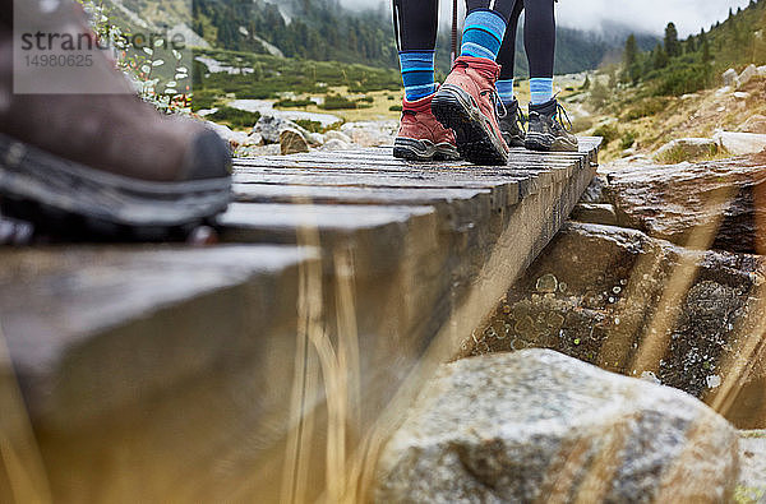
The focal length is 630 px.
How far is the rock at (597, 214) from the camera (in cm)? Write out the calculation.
Endpoints: (571, 214), (616, 215)
True size ≈ 28.7 cm
Apparent size = sqrt((616 - 571)^2 + (215 - 214)^2) = 45 px
Distance from the camera = focal length * true size / apparent size = 630 * 28.7 / 45 = 401.8 cm
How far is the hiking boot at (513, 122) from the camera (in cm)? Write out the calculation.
Endpoints: (513, 99), (513, 147)
True size ≈ 30.4 cm
Apparent size = 147 - 99 = 48 px
Distance from the camera = focal length * true size / apparent size = 630 * 30.4 / 48 = 399.0 cm
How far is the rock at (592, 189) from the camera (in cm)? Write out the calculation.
Endpoints: (596, 175), (596, 203)
True size ≈ 18.9 cm
Apparent size = 203 - 175 = 28 px
Distance from the camera = focal length * true size / apparent size = 630 * 18.9 / 28 = 425.2 cm
